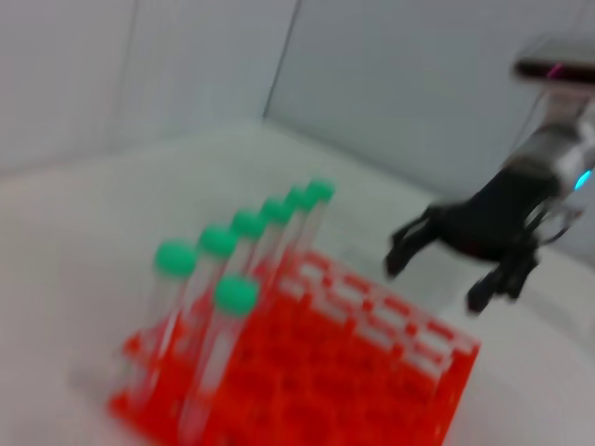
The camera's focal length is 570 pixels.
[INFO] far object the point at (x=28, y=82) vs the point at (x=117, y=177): The point at (x=117, y=177)
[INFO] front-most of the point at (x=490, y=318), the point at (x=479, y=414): The point at (x=479, y=414)
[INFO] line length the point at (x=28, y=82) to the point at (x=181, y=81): 23.3 cm
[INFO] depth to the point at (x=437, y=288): 61.3 cm
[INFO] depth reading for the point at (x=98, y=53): 55.3 cm
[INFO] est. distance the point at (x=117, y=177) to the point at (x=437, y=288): 35.3 cm
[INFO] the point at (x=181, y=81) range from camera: 70.3 cm
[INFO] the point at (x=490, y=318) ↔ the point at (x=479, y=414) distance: 16.6 cm
